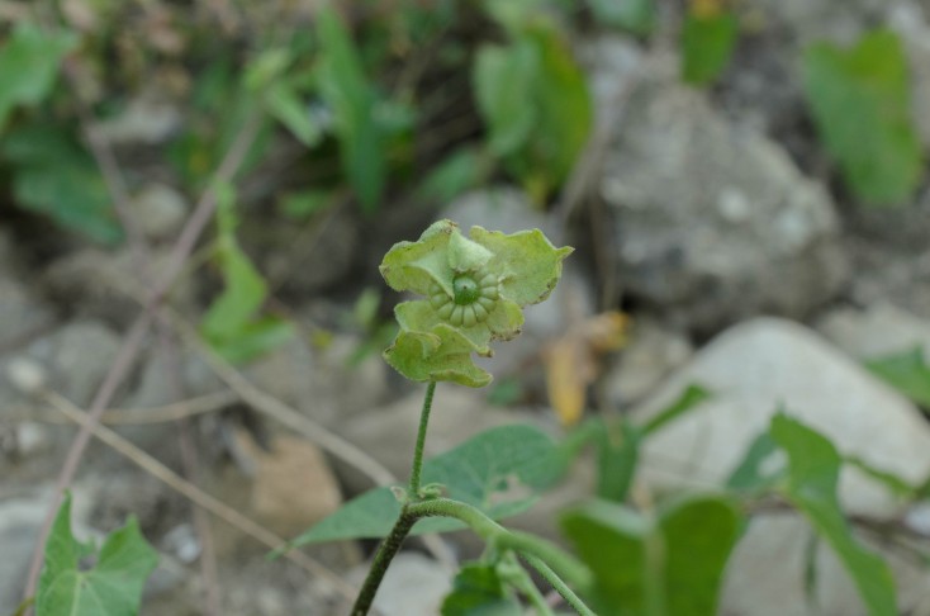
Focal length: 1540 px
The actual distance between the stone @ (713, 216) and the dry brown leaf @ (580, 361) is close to 6.9 cm.
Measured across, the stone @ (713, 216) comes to 7.8 cm.
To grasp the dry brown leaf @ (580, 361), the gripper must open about 1.5 cm.
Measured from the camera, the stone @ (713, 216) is 44.7 cm away.
